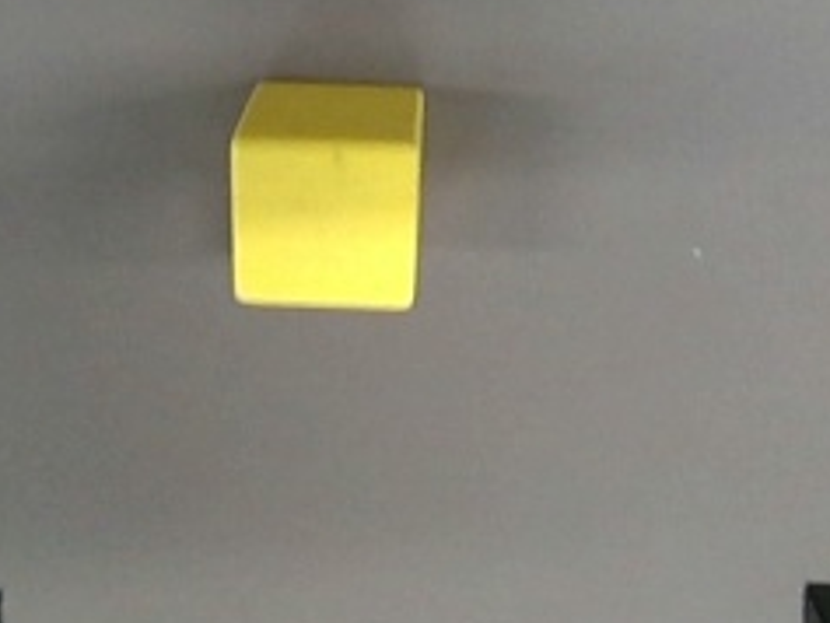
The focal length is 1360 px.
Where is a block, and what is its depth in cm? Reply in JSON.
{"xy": [330, 197], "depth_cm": 36.3}
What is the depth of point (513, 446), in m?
0.450
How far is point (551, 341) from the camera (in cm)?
43.5
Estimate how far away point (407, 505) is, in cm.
45.9
